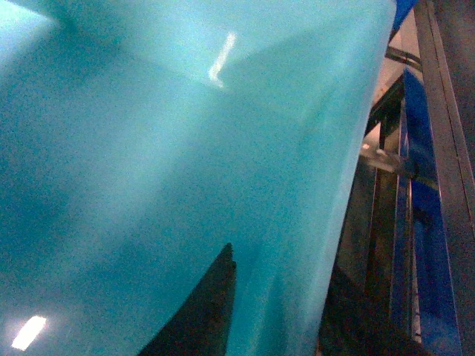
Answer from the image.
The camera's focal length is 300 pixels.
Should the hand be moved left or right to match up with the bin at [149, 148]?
Left
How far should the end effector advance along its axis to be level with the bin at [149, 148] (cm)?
Roughly 8.8 centimetres
